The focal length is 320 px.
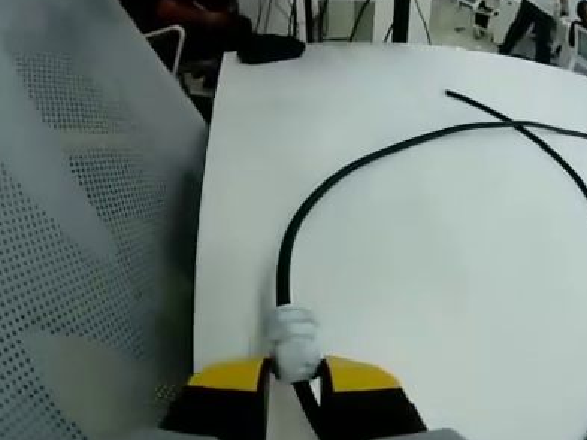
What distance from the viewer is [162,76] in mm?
258

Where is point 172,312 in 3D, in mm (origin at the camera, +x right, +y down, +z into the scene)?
(-81, 61, 193)

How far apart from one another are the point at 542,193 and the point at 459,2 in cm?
481.7

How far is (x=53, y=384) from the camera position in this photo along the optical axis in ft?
0.336

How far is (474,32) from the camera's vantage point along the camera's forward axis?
326.5 cm

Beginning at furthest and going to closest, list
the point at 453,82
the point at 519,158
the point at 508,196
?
the point at 453,82 → the point at 519,158 → the point at 508,196

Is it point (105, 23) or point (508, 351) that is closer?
point (508, 351)

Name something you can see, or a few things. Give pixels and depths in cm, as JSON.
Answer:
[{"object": "white table", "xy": [448, 306], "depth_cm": 16.1}]

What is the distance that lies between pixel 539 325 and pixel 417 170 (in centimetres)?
15.3

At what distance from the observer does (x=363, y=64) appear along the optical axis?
0.393m

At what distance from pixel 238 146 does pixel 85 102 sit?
0.449 feet

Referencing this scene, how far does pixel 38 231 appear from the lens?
0.126 meters

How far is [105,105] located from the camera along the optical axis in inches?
7.38

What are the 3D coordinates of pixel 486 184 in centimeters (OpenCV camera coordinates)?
(16.1, -3.0, 22.7)

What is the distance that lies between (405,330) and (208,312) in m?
0.109

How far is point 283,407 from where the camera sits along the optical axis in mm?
131

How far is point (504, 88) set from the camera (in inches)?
14.33

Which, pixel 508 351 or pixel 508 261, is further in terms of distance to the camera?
pixel 508 261
